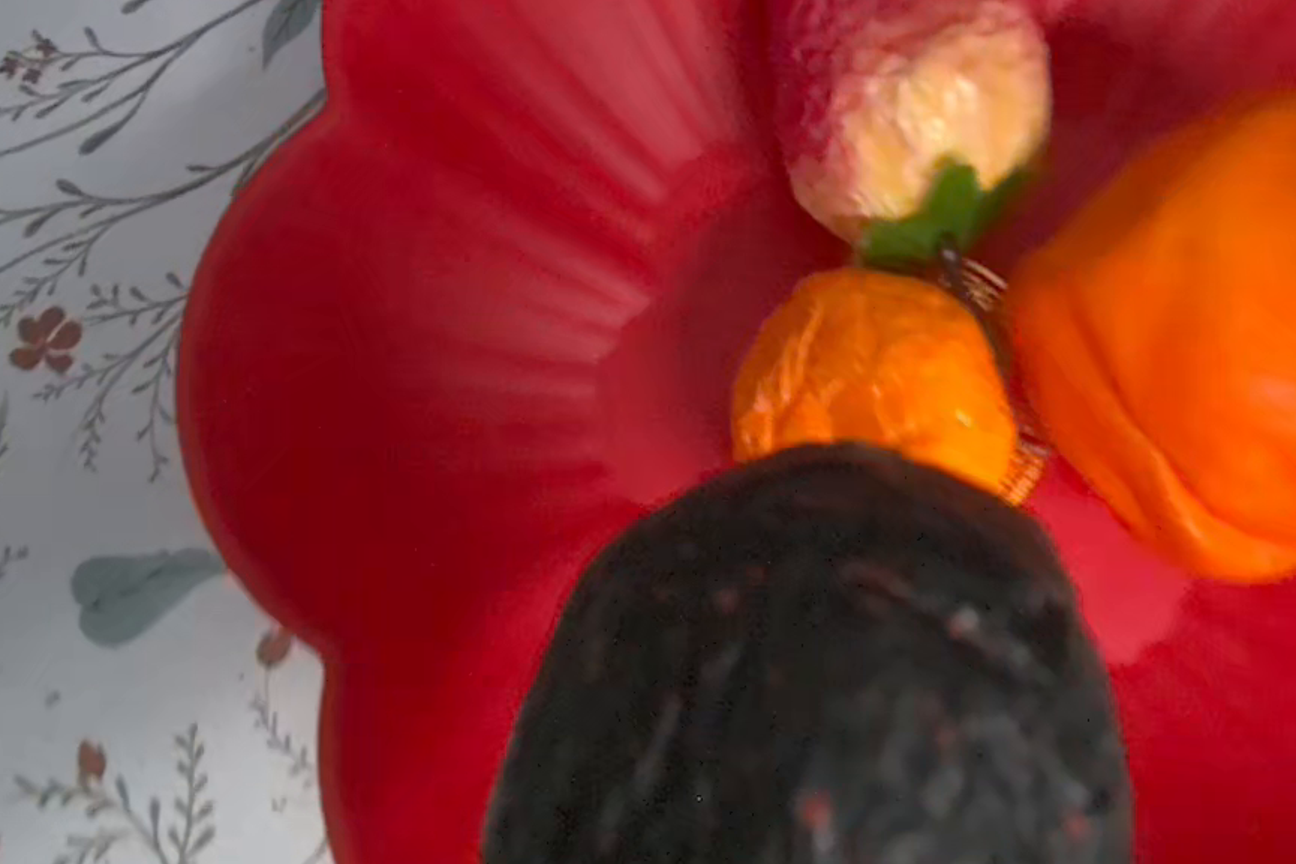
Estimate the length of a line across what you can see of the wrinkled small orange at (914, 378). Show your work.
Actual size ~ 4.6 cm
Edges: (745, 356), (1007, 391)
Size in pixels = sqrt((1007 - 745)**2 + (391 - 356)**2) = 264 px
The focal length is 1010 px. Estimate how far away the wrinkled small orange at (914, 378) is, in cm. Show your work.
Distance = focal length * actual size / size in pixels = 1010 * 4.6 / 264 = 17.6 cm
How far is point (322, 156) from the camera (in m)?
0.172
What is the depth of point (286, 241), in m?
0.171
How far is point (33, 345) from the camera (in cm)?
21.5
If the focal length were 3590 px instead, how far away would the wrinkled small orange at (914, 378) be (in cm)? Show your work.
Distance = focal length * actual size / size in pixels = 3590 * 4.6 / 264 = 62.6 cm
